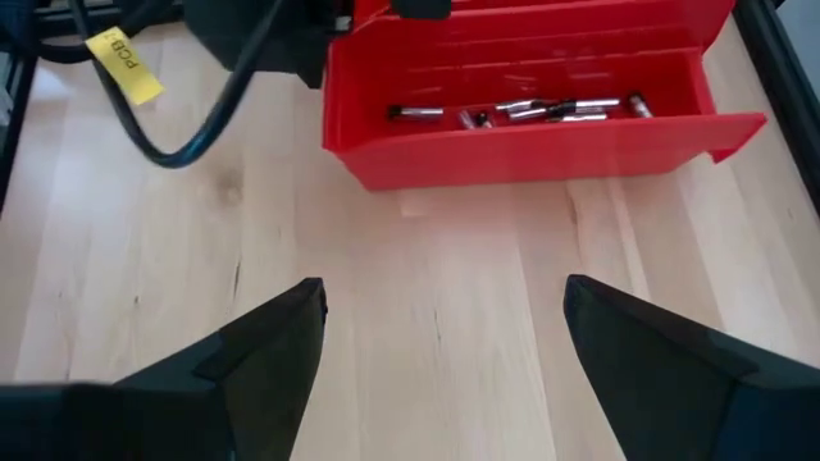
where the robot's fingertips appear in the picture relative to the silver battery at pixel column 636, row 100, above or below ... Below
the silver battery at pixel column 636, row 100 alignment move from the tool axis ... Right: 188 mm, up: 34 mm
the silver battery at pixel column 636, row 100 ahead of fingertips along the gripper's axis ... 283 mm
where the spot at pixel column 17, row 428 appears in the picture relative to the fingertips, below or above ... Below
